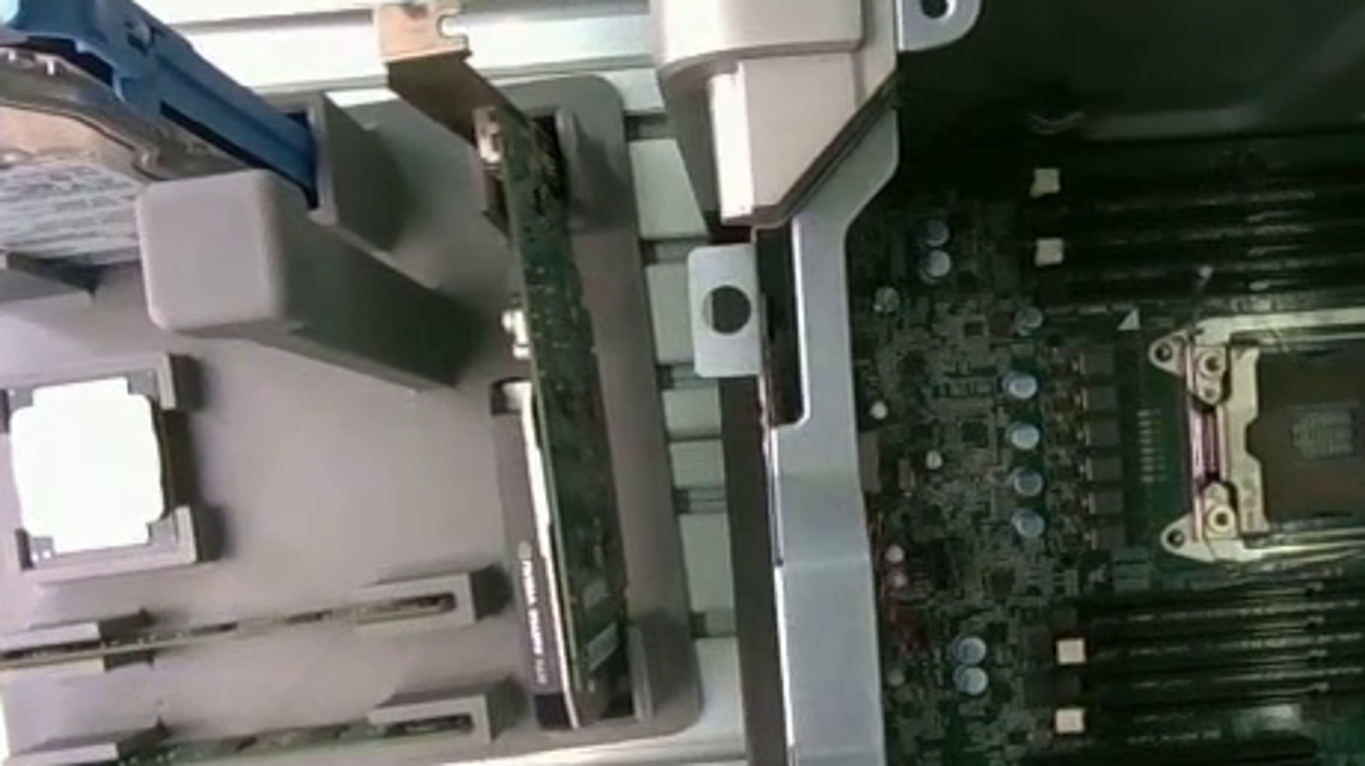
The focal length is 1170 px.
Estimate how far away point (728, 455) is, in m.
0.359
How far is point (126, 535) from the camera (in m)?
0.350
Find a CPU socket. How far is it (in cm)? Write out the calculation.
Position in the image: (1327, 414)
Edges: (1313, 309), (1329, 555)
Apparent size = √((1329 - 1313)² + (555 - 309)²) = 247 px
Real size ≈ 7.5 cm
Depth = focal length × real size / apparent size = 1170 × 7.5 / 247 = 35.5 cm
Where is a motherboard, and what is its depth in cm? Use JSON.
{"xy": [1313, 476], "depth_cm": 35.2}
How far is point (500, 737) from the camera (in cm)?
35.8
